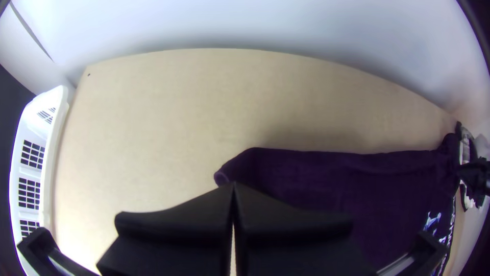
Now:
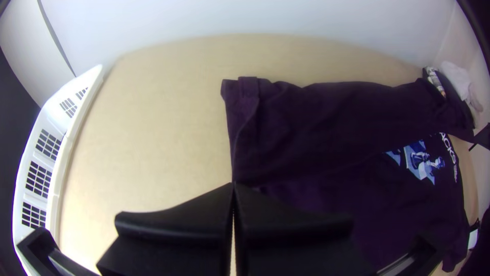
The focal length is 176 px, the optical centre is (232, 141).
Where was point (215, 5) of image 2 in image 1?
out of view
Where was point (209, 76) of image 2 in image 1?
[200, 163]
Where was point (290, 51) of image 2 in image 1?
[335, 108]
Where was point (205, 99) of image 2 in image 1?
hidden
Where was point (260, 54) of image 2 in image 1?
[289, 115]
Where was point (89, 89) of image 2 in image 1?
[50, 136]
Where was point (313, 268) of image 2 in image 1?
on the gripper
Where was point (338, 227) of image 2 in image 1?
on the gripper
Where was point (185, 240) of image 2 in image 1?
on the gripper
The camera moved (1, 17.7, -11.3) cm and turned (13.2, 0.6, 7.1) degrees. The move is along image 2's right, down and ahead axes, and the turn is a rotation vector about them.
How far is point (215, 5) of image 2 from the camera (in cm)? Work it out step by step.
In image 1: out of view, so can't triangulate
Estimated depth ≈ 37.5 cm
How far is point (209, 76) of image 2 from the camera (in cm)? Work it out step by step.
In image 1: (200, 163)
Lens distortion: small
Without the rotation = (200, 163) rotated by (-13.2, -0.6, -7.1) degrees = (202, 210)
Parallax in y = 210 - 76 = 134 px
Pixels from centre = 210 - 141 = 69 px
Depth = (focal length × move down - pixels from centre × move ahead) / parallax = (176 × 17.7 - 69 × (-11.3)) / 134 = (3115.2 - (-779.7)) / 134 = 3894.9 / 134 = 29.1 cm
